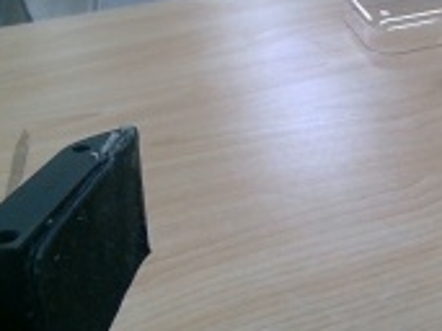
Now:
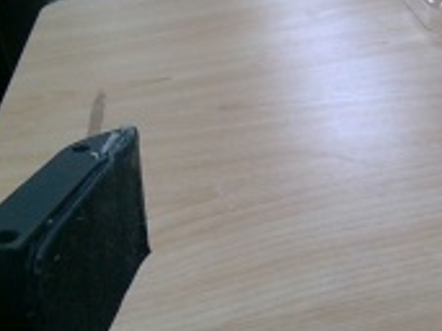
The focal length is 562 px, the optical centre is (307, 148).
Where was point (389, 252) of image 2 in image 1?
[330, 295]
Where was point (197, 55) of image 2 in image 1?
[130, 86]
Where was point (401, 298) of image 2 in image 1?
out of view
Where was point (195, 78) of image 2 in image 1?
[126, 112]
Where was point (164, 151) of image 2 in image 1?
hidden
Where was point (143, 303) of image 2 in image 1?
out of view
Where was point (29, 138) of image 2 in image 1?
out of view
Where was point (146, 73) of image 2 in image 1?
[74, 109]
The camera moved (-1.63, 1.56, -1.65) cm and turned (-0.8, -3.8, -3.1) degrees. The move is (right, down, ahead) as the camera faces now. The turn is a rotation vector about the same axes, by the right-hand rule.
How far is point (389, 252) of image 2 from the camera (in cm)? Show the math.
In image 1: (330, 295)
Lens distortion: small
Corrected for the turn = (330, 295) rotated by (0.8, 3.8, 3.1) degrees = (360, 289)
Shift in y = 289 − 252 = 37 px
Pixels from centre = 289 − 148 = 141 px
Depth = (focal length × move down − pixels from centre × move ahead) ÷ shift = (562 × 1.56 − 141 × (-1.65)) ÷ 37 = (876.72 − (-232.65)) ÷ 37 = 1109.37 ÷ 37 = 30.0 cm
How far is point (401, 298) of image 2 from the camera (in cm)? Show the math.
In image 1: out of view, so can't triangulate
Estimated depth ≈ 26.8 cm
